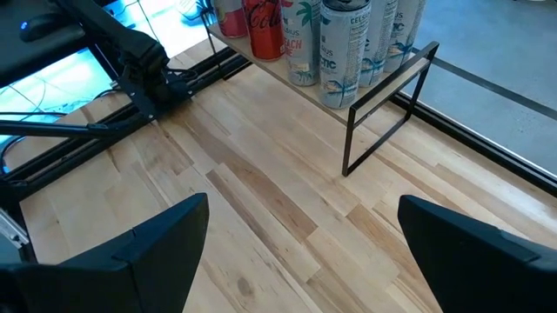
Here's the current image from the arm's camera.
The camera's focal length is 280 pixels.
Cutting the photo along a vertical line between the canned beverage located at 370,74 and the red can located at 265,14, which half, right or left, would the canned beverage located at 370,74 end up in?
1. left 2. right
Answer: 2
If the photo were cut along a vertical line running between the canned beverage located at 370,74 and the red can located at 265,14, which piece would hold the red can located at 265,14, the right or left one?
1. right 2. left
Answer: 2
